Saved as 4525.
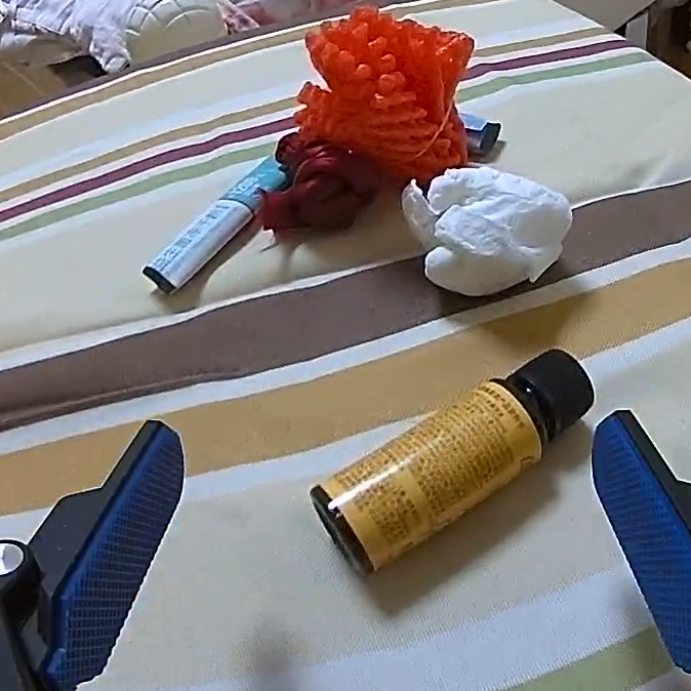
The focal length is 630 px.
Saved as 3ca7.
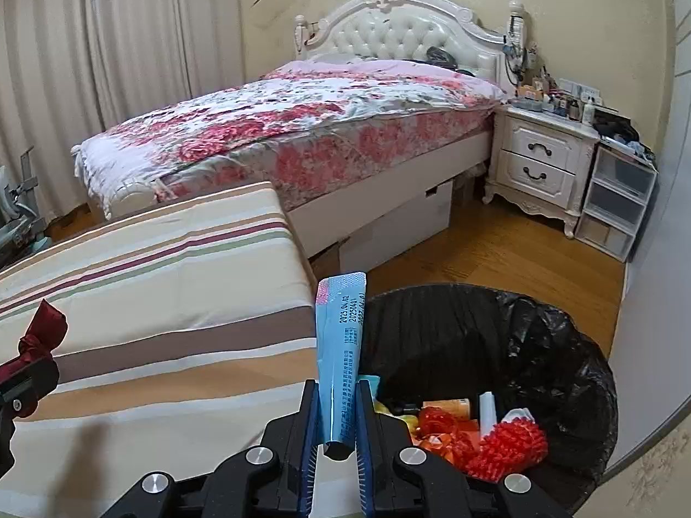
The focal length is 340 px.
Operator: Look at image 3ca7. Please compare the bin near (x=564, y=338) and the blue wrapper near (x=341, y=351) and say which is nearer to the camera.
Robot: Of the bin near (x=564, y=338) and the blue wrapper near (x=341, y=351), the camera is closer to the blue wrapper.
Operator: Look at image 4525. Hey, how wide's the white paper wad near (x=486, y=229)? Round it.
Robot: A gripper closing on the white paper wad near (x=486, y=229) needs an opening of about 5 centimetres.
